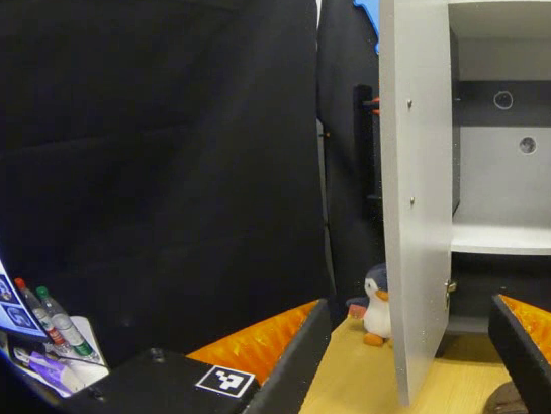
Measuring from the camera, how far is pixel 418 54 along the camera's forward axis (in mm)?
236

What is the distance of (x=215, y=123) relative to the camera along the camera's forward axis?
856 mm

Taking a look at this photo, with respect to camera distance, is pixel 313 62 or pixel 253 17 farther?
pixel 313 62

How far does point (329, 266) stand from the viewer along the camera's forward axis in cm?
127.0

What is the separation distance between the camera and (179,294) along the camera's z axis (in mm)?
855

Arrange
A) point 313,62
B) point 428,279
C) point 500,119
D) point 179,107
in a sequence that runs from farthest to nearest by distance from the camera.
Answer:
point 313,62 > point 179,107 > point 500,119 > point 428,279

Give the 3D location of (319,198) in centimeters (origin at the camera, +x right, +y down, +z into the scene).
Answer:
(16.2, -3.3, 116.9)

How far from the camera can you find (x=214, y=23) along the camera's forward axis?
2.511 ft

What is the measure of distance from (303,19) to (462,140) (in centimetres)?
75.7

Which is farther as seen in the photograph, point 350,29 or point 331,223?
point 331,223

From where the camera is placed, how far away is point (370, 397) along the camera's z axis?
1.646 feet

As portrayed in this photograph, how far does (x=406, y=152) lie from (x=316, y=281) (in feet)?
3.471

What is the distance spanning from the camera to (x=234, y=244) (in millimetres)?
957

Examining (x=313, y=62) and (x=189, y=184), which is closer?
(x=189, y=184)

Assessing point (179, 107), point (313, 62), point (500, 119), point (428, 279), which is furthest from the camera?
point (313, 62)

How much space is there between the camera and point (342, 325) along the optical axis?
779 mm

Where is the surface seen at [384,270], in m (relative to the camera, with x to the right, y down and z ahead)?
(0.219, 0.156, 0.642)

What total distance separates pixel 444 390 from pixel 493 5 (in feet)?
2.451

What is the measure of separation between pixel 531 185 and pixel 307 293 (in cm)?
89.3

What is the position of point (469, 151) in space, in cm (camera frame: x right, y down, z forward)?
(40.1, -12.9, 57.5)

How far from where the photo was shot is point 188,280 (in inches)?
34.29

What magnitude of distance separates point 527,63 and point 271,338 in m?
0.700

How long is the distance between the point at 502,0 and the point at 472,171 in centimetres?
41.4
